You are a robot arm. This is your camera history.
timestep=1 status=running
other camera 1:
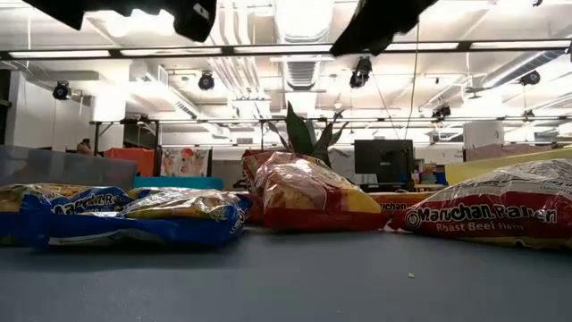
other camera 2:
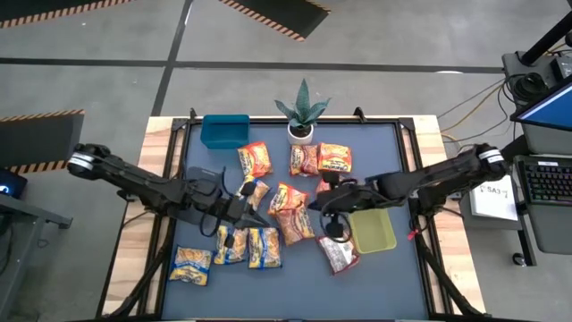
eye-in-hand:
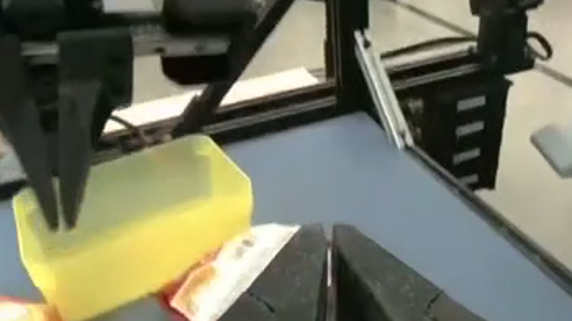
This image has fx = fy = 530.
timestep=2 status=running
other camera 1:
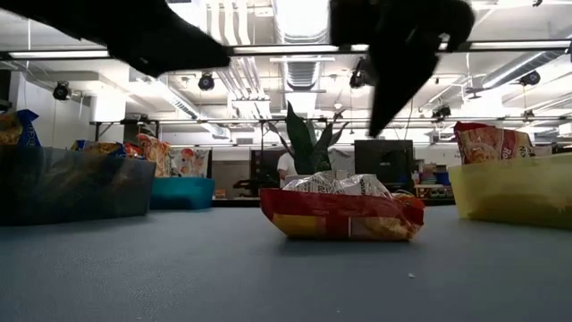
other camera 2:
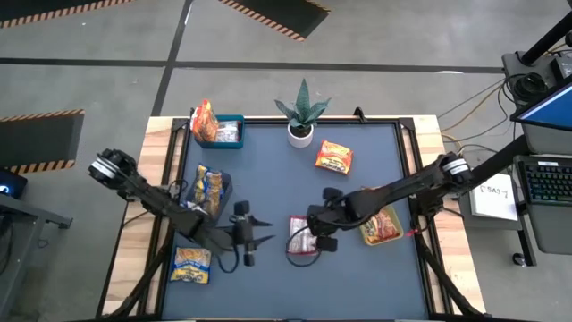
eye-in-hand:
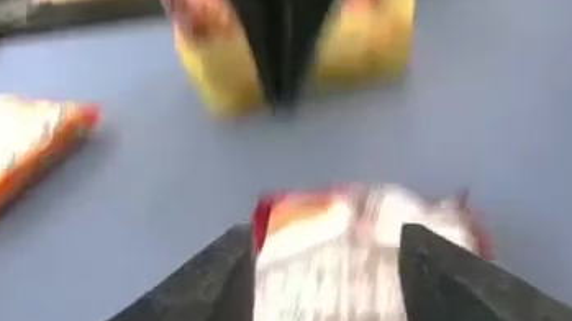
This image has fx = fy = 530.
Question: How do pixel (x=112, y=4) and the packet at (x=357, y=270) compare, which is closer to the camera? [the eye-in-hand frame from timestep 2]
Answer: packet at (x=357, y=270)

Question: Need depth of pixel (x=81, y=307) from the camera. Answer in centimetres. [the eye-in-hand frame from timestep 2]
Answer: 30.5

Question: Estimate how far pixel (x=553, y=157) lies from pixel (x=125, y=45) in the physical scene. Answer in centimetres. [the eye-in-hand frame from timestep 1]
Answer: 62.1

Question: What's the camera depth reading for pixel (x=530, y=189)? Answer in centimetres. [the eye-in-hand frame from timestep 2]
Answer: 31.0

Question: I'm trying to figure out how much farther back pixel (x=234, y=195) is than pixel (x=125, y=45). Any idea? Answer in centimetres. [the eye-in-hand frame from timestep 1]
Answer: 21.3

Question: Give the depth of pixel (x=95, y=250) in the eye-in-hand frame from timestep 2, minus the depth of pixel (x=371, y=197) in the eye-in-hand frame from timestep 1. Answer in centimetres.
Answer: -18.8

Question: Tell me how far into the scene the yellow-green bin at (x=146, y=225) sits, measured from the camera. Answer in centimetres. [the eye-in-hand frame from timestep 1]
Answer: 40.8

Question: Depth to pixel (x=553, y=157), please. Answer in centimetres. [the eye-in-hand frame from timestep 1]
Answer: 68.5

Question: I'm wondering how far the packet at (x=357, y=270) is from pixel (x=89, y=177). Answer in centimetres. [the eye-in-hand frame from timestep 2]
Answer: 25.0

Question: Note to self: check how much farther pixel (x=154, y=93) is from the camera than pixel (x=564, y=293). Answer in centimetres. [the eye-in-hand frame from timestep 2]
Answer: 23.0

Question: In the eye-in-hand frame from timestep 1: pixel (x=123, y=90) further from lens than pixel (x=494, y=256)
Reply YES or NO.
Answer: NO

